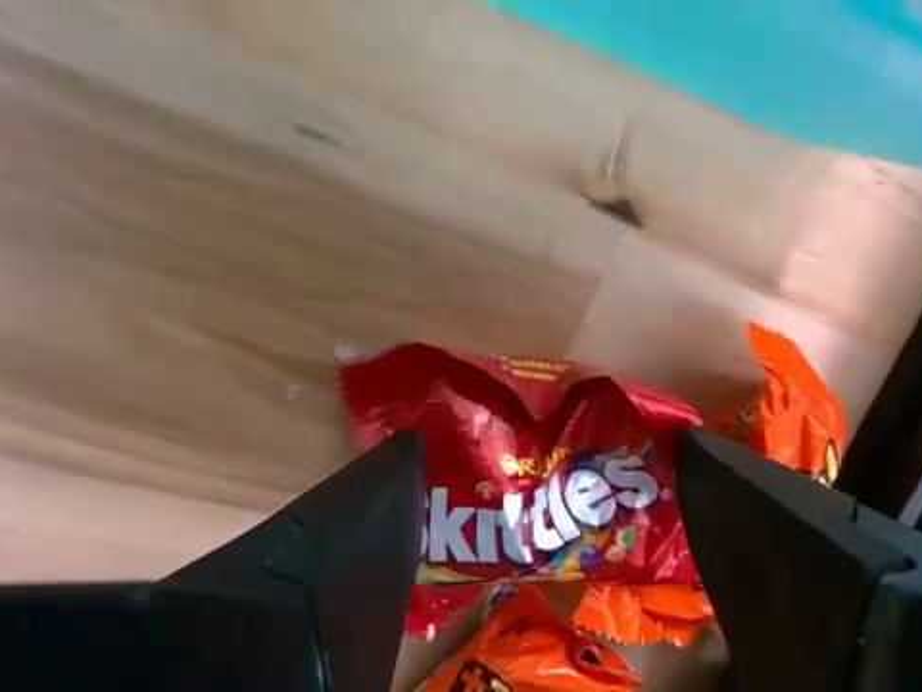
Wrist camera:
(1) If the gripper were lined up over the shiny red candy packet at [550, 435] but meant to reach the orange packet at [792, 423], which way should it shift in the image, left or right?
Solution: Right
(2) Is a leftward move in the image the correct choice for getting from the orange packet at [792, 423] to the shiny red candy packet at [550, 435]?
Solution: Yes
